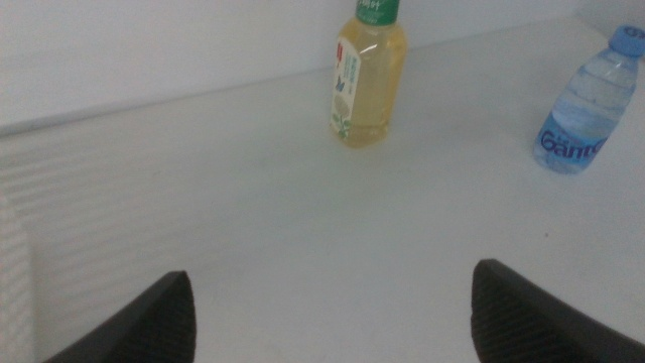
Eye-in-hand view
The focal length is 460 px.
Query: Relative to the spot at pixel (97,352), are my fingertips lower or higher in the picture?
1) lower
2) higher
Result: 2
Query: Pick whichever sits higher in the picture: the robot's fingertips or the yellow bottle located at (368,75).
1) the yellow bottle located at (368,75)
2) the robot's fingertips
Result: 1
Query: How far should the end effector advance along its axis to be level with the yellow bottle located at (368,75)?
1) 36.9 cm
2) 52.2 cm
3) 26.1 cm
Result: 1
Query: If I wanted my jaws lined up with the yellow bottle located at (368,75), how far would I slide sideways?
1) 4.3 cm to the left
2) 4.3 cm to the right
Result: 2
